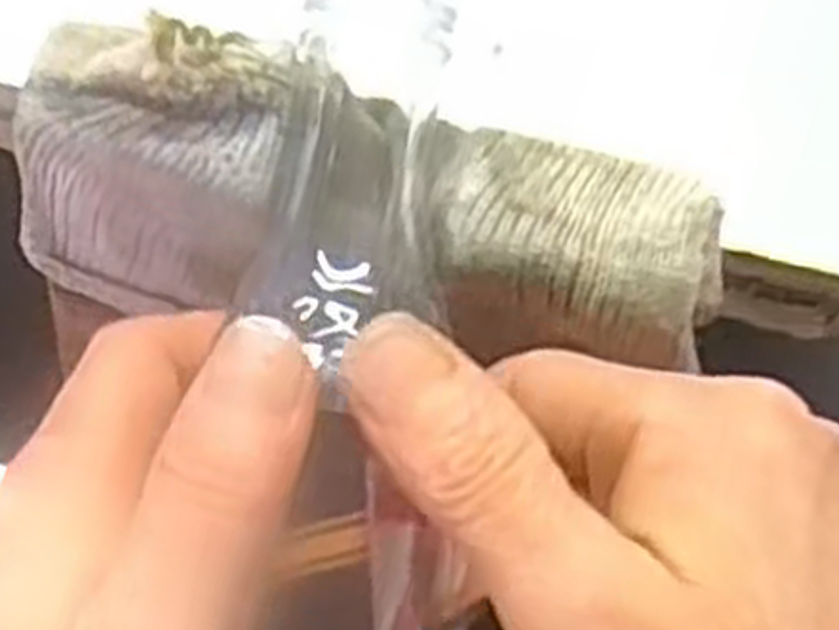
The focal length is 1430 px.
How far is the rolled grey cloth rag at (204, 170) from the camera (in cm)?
26.1
